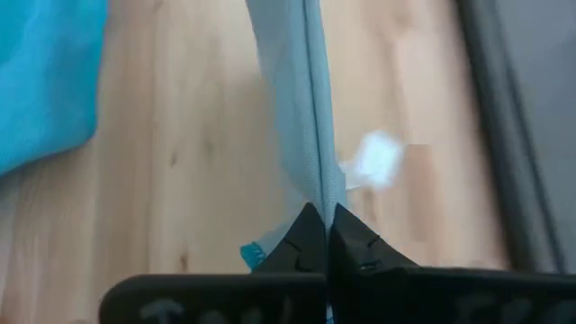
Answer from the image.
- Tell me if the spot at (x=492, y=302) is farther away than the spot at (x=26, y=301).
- no
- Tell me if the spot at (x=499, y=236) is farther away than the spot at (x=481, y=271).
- yes
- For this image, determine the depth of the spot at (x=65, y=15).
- around 20.6 centimeters
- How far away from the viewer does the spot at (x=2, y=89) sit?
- around 18.2 centimeters
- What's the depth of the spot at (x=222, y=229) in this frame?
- around 21.7 centimeters
